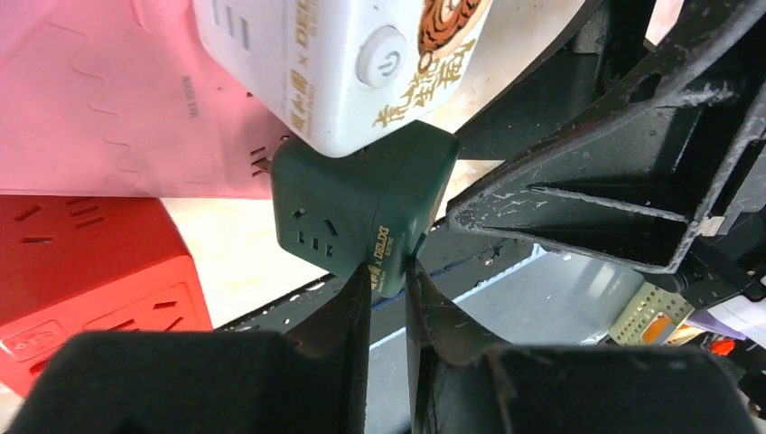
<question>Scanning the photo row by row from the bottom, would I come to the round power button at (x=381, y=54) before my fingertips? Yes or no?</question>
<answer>no</answer>
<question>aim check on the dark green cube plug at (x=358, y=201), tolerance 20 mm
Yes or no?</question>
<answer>no</answer>
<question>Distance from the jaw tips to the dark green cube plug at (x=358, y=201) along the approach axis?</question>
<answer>about 0.6 cm</answer>
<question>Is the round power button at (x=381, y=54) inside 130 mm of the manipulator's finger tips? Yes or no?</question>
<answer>yes</answer>
